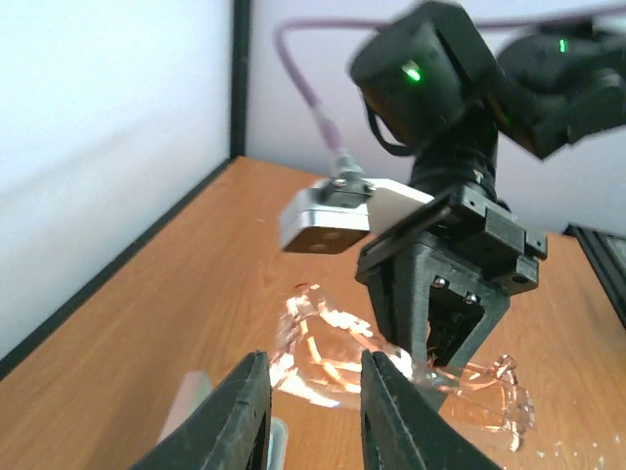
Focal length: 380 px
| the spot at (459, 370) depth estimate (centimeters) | 19.7 |
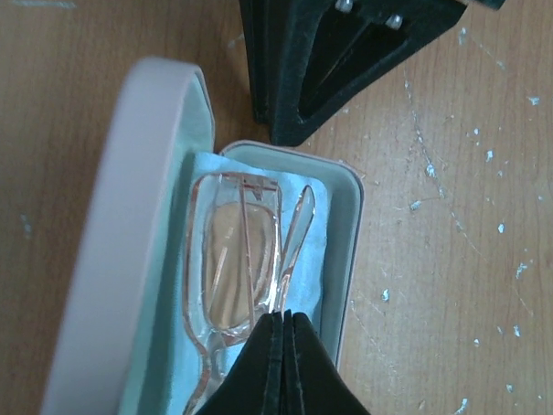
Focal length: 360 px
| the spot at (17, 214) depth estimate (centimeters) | 14.0 |
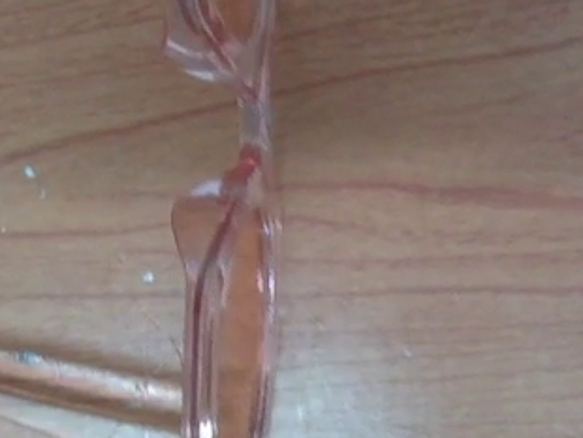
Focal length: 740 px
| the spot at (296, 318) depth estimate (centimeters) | 14.2 |
